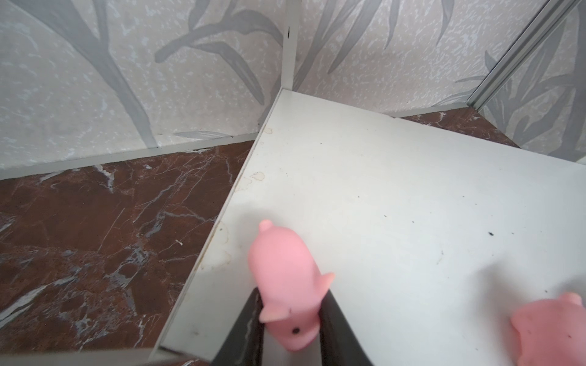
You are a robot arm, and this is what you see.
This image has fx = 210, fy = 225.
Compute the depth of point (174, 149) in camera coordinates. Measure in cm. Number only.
36.2
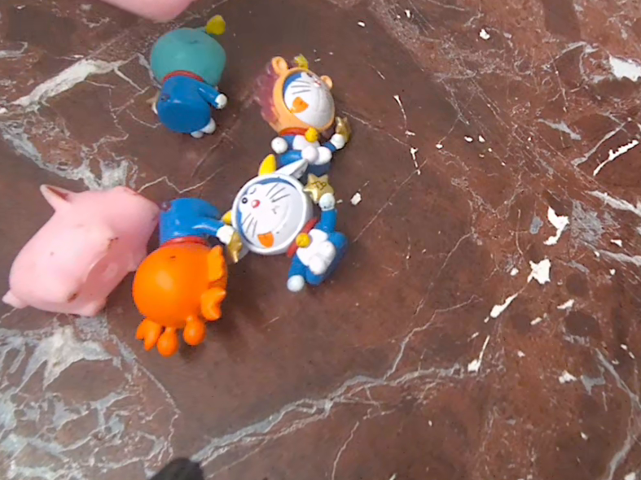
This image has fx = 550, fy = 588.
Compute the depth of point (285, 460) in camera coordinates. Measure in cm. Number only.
20.3
